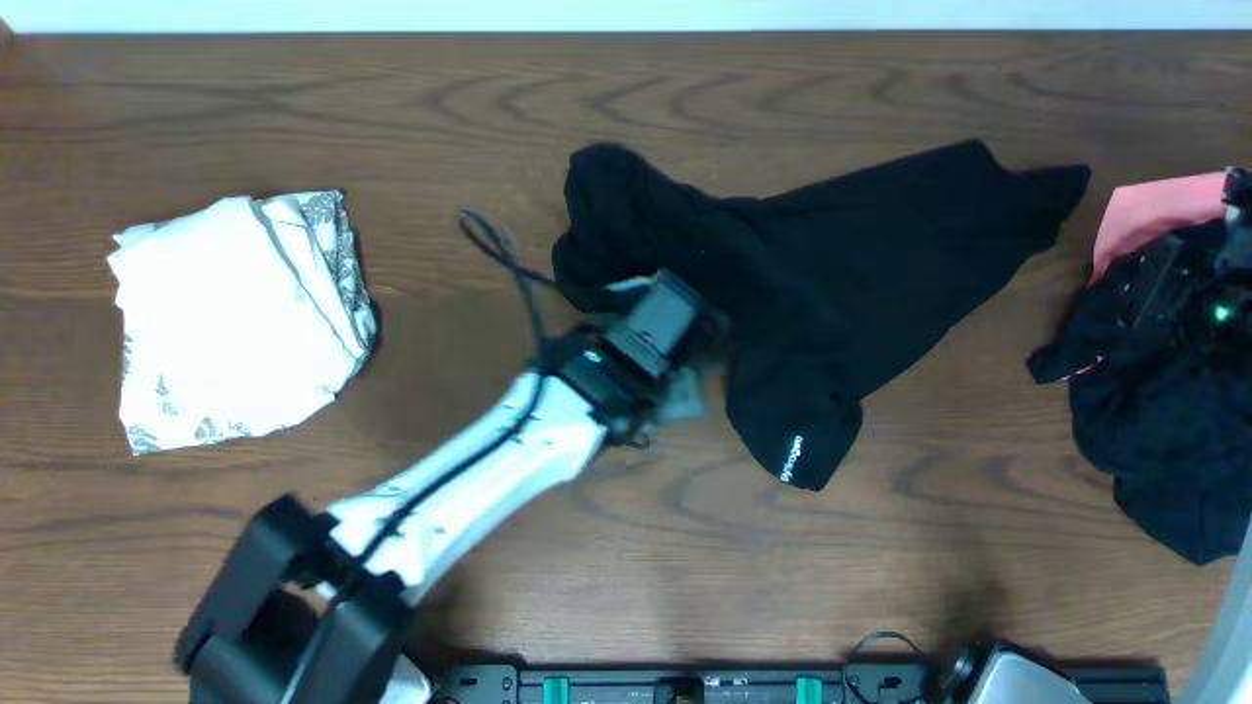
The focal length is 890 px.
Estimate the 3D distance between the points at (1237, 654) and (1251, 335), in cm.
20.5
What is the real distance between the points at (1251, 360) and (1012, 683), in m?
0.296
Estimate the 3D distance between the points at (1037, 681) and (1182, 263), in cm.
29.9
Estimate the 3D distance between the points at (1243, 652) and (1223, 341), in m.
0.224
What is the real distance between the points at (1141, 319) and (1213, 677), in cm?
26.0
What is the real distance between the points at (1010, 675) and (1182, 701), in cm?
23.5
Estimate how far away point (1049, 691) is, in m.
0.592
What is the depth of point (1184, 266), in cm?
58.3
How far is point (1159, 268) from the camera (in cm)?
58.3
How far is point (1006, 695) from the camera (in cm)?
64.1
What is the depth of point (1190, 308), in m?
0.575
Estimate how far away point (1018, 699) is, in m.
0.622
